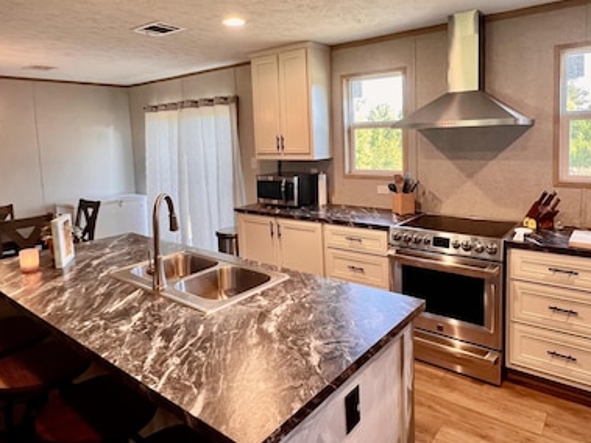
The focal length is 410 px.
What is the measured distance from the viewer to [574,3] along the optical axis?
2373 millimetres

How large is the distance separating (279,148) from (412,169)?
1.31 meters

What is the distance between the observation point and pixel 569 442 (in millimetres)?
2136

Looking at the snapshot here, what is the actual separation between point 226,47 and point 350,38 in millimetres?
1140

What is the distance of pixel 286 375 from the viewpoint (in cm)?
119

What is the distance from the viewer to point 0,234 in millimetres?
3618

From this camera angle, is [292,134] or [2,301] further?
[292,134]

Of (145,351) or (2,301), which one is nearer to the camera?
(145,351)

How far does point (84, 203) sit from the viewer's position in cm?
484

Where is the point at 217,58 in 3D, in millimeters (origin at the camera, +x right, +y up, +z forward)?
(-803, 1722, 4127)

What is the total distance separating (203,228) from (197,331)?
3788mm

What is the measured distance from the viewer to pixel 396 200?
128 inches

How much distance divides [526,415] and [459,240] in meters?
1.02

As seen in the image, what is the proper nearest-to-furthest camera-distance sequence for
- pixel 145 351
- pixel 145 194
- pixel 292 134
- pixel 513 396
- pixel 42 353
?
pixel 145 351, pixel 42 353, pixel 513 396, pixel 292 134, pixel 145 194

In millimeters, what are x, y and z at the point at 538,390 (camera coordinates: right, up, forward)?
(1510, -1024, 2536)

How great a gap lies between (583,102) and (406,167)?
1.37 m

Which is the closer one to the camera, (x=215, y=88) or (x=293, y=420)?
(x=293, y=420)

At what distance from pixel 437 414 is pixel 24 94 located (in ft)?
18.6

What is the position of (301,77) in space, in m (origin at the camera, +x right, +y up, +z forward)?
(0.07, 1.34, 3.58)

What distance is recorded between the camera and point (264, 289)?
1827 mm

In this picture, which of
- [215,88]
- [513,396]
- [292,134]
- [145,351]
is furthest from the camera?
[215,88]

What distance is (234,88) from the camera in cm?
457

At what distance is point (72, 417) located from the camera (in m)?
1.61
